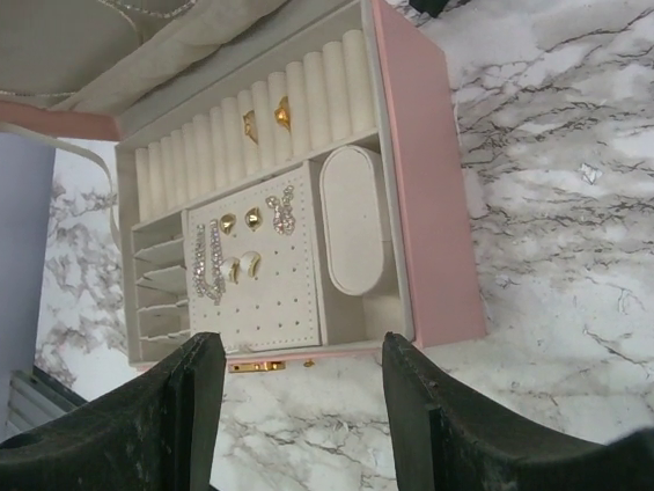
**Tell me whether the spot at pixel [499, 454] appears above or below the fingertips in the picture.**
The spot at pixel [499, 454] appears below the fingertips in the picture.

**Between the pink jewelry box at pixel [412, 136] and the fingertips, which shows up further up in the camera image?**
In the camera image, the pink jewelry box at pixel [412, 136] appears further up.

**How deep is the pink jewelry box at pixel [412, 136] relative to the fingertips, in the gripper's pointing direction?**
Around 12.8 centimetres forward.

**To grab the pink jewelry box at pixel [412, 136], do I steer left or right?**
Looks like right.

